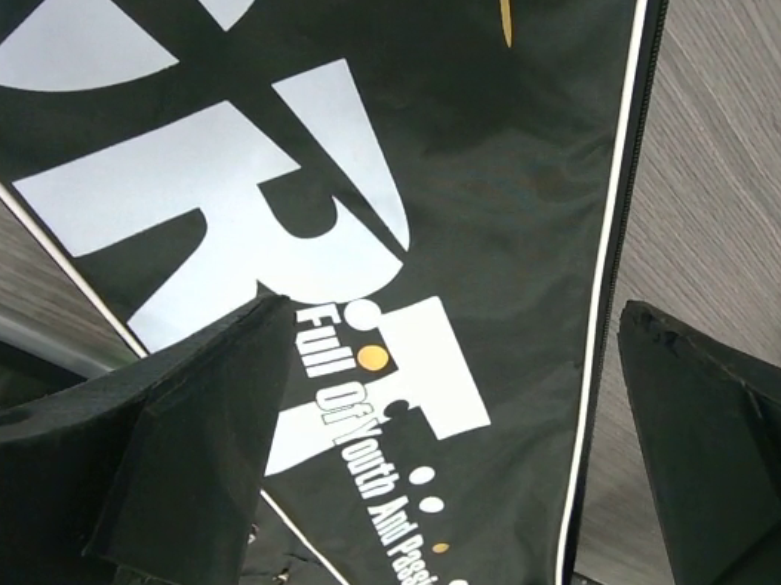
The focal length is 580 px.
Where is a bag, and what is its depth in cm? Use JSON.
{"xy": [356, 99], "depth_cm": 17.7}
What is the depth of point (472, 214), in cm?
20.5
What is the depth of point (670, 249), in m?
0.253
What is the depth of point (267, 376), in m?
0.130
